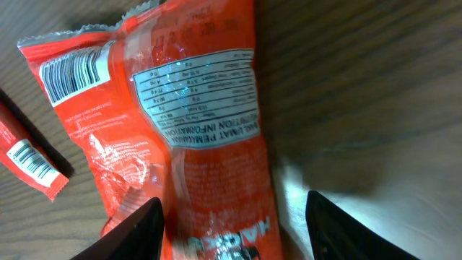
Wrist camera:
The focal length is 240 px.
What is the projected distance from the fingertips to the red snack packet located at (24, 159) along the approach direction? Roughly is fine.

~5 centimetres

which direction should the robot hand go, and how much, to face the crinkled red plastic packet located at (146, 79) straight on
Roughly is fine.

left 3 centimetres and up 5 centimetres

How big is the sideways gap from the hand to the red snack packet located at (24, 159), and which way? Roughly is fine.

left 13 centimetres

